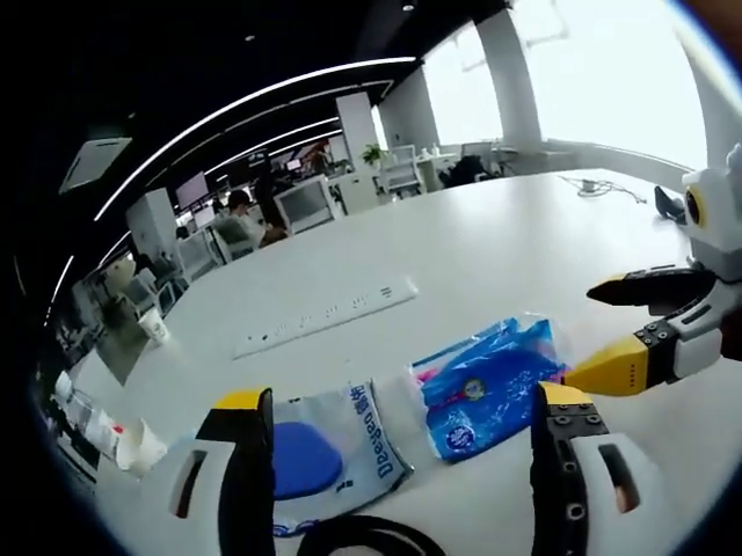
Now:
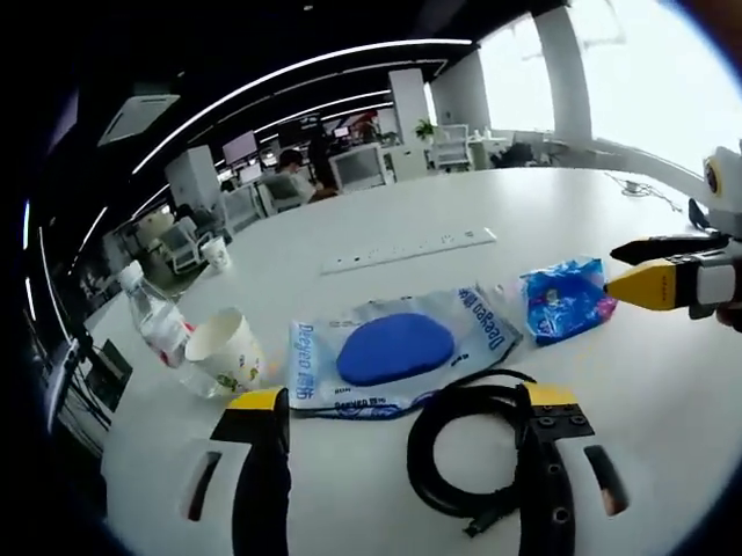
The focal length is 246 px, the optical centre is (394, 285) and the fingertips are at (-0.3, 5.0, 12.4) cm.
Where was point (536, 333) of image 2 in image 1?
[443, 451]
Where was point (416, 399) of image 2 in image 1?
[299, 525]
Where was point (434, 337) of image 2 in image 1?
[318, 455]
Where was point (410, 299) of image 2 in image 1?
[299, 401]
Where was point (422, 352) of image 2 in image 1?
[304, 474]
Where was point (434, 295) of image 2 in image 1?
[322, 398]
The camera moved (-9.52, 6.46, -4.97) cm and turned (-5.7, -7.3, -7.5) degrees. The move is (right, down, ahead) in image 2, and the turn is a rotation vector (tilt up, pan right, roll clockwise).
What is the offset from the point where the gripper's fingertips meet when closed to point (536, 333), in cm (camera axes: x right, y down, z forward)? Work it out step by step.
Same point in image 1: (443, 451)
Lens distortion: too large to triangulate
Estimated depth ~ 20.2 cm
Right of the camera ~ 13.4 cm
Down from the camera ~ 4.5 cm
Offset = (right, down, depth) - fingertips = (13.4, 4.5, 20.2) - (-0.3, 5.0, 12.4) = (13.7, -0.5, 7.8) cm
If I closed now, would that point be between the fingertips? no
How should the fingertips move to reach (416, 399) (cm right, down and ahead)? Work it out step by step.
Same point in image 1: (299, 525)
Lens distortion: too large to triangulate
Estimated depth ~ 18.0 cm
Right of the camera ~ 1.8 cm
Down from the camera ~ 9.0 cm
Offset = (right, down, depth) - fingertips = (1.8, 9.0, 18.0) - (-0.3, 5.0, 12.4) = (2.1, 4.0, 5.6) cm
If I closed now, would that point be between the fingertips? no
